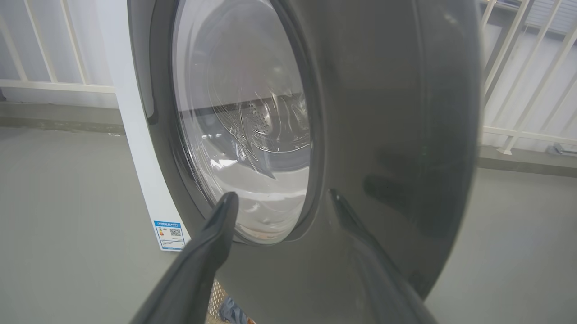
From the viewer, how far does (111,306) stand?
0.492 metres

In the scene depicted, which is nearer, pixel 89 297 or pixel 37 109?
pixel 89 297

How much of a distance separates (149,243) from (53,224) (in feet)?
1.081

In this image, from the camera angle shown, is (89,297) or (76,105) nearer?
(89,297)

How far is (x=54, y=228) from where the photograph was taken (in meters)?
0.655

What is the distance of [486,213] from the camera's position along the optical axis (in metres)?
0.910

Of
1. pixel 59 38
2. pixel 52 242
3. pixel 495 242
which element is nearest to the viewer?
pixel 52 242

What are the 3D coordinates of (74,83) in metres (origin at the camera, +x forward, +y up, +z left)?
(1.144, 0.390, 1.121)

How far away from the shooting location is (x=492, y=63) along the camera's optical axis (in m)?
1.093

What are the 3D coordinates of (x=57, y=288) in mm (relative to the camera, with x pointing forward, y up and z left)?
(507, -317, 549)

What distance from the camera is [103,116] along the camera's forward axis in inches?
48.59

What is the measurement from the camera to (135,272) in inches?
22.45

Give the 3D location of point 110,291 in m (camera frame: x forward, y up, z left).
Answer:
(0.520, -0.324, 0.421)

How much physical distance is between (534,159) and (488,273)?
3.493 feet

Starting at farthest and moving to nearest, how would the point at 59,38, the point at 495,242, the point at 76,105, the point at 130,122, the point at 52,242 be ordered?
1. the point at 76,105
2. the point at 59,38
3. the point at 495,242
4. the point at 52,242
5. the point at 130,122

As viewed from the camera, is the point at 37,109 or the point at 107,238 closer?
the point at 107,238

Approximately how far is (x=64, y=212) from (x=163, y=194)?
512mm

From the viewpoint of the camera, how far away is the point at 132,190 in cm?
85.0

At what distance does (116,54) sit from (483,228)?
121.4 centimetres

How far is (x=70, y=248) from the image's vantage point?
0.606m

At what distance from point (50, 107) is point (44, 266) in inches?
47.15

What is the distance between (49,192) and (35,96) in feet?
2.889

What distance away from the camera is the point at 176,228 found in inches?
22.23
